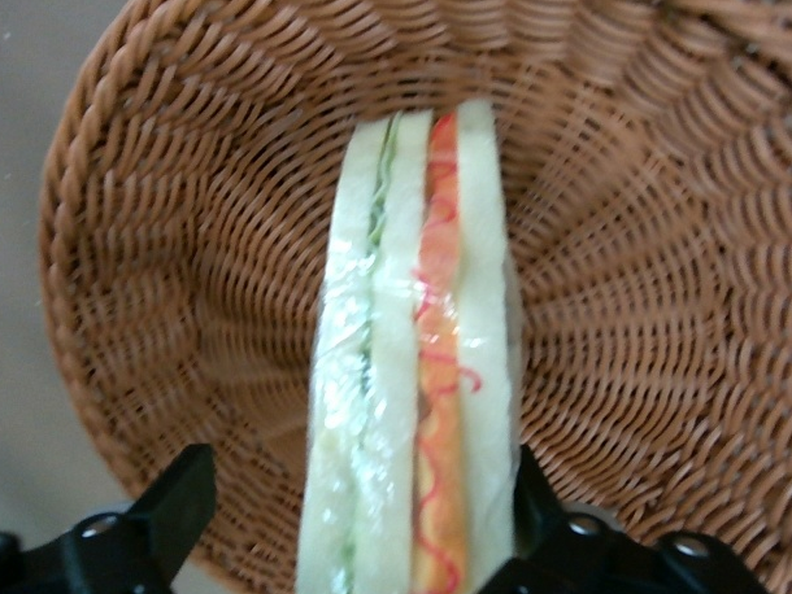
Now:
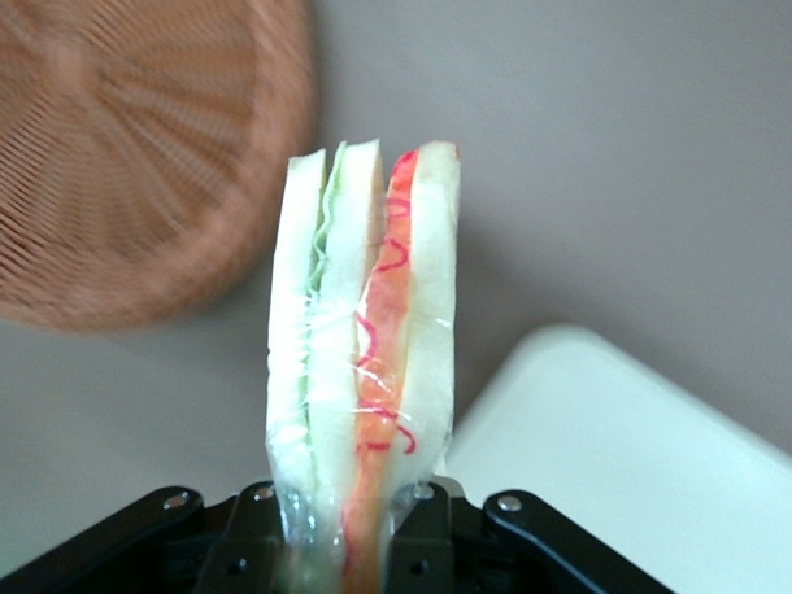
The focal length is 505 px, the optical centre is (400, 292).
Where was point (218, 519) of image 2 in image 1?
on the gripper
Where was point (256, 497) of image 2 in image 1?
on the gripper
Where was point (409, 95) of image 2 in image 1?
out of view
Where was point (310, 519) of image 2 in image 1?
moved
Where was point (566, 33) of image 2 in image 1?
out of view
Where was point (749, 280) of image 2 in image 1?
out of view
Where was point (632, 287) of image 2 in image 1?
out of view
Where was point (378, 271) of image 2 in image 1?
moved
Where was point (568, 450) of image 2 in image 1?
out of view
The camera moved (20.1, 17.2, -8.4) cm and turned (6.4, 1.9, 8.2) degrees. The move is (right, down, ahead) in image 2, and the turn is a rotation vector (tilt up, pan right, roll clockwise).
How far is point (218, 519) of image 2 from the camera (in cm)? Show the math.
Same point in image 1: it moves with the camera, so can't triangulate
Estimated depth: about 11.5 cm
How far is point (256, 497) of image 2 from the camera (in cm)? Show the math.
Same point in image 1: it moves with the camera, so can't triangulate
Estimated depth: about 11.5 cm
